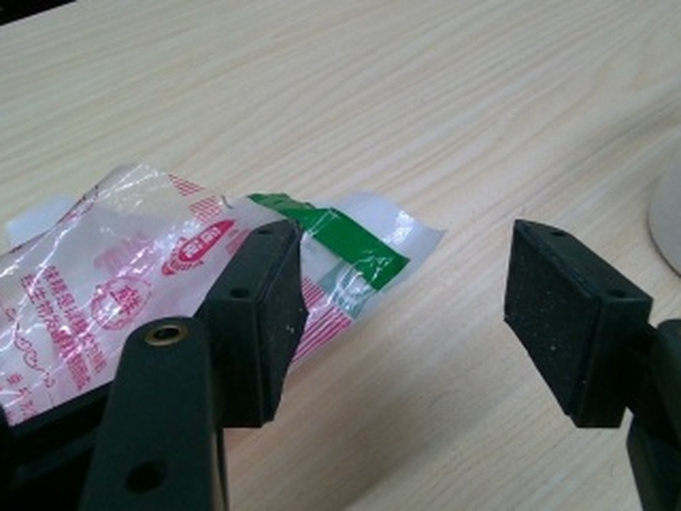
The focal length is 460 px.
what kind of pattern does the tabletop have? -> it has a light wood grain with fine streaks.
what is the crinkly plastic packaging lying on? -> on the table
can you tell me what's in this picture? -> an open black gripper is over a pale wood-grain table, with a crinkled plastic wrapper on the left and part of a white object at the right edge.
How much farther into the scene does the point at (135, 152) lie than the bag at (115, 288)? -> around 9.6 cm
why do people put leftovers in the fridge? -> the cold slows down germs, so the food stays safe to eat for longer.
